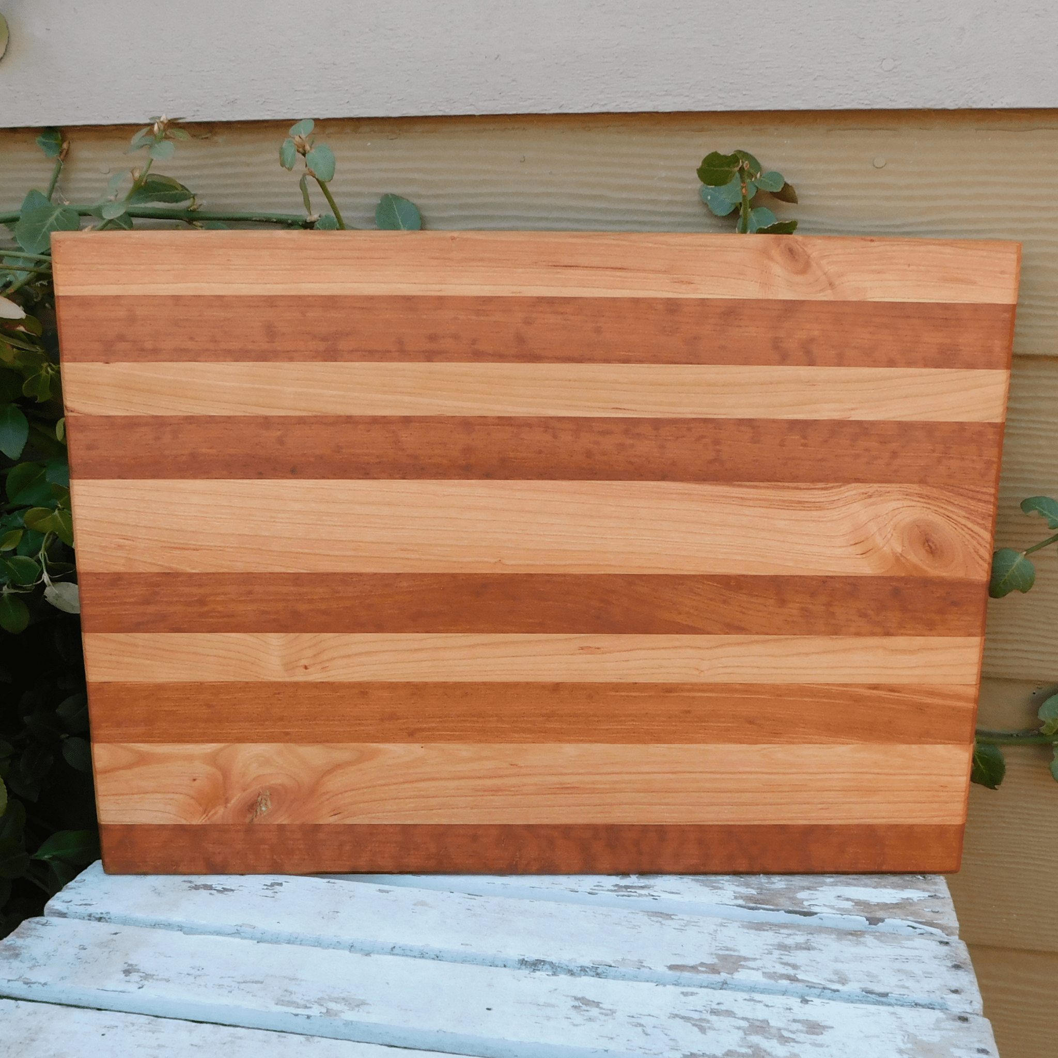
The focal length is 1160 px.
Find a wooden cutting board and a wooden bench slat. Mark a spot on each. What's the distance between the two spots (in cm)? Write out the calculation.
Wooden cutting board: pixel (535, 550), depth ≈ 56.6 cm
Wooden bench slat: pixel (535, 935), depth ≈ 53.0 cm
Difference across the image ≈ 17.5 cm
Depth difference = 56.6 − 53.0 = 3.6 cm
Distance = √(difference across the image² + depth difference²) = √(17.5² + 3.6²) = 17.9 cm
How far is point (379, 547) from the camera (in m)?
0.563
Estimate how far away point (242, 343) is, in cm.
55.2
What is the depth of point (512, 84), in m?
0.583
